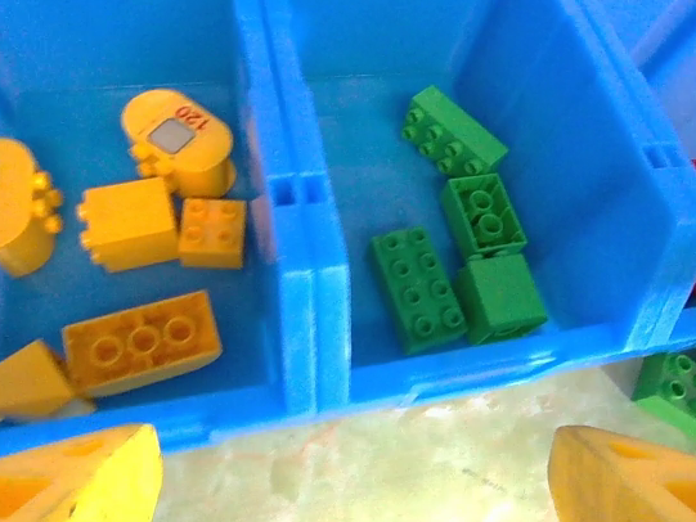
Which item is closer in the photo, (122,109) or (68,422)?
(68,422)

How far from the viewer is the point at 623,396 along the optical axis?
28.0cm

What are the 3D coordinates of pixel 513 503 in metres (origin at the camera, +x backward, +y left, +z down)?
(-0.246, -0.082, 0.119)

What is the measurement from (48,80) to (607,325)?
329mm

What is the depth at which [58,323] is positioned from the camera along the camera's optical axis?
248 millimetres

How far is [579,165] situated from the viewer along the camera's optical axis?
9.42 inches

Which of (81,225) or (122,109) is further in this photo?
(122,109)

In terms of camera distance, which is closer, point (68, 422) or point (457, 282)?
point (68, 422)

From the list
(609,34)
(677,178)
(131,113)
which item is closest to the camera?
(677,178)

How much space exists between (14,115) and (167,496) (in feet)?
0.751

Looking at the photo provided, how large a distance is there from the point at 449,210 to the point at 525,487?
153 mm

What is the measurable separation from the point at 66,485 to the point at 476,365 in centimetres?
17.6

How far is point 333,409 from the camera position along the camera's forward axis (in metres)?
0.197

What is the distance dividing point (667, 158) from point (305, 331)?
164 mm

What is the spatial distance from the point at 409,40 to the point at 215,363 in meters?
0.233

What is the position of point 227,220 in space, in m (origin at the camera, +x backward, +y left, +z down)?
(-0.263, 0.063, -0.021)

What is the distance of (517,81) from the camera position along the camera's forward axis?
280 millimetres

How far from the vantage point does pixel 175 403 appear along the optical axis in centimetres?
19.0

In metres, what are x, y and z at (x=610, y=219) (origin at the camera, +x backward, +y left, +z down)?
(-0.224, -0.117, -0.019)

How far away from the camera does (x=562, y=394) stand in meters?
0.275

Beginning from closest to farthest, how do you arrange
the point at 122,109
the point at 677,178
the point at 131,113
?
the point at 677,178, the point at 131,113, the point at 122,109

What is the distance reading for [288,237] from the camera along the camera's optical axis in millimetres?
164

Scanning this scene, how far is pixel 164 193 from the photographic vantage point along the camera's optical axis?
0.250 metres
